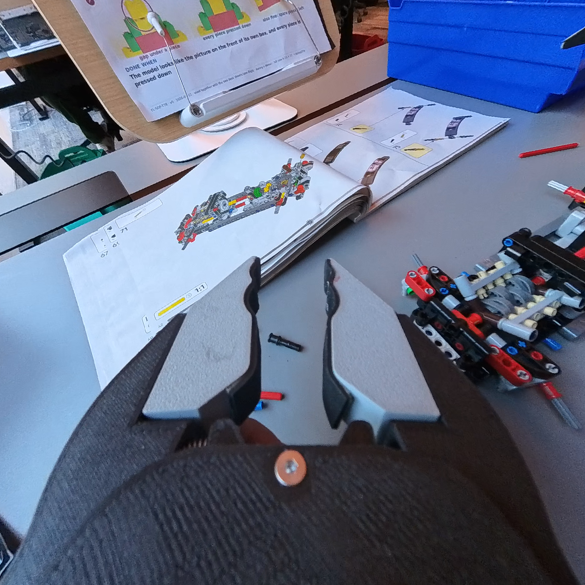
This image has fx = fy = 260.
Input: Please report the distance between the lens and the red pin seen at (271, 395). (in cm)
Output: about 17.1 centimetres
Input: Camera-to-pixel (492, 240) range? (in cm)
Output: about 22.6 centimetres
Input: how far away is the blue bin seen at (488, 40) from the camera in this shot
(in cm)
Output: about 32.9 centimetres
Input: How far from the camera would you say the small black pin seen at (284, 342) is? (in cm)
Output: about 19.0 centimetres
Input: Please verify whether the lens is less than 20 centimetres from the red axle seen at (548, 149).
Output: no
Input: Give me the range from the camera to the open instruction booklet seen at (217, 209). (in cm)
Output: about 27.1 centimetres
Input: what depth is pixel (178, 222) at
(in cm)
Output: about 27.9 centimetres
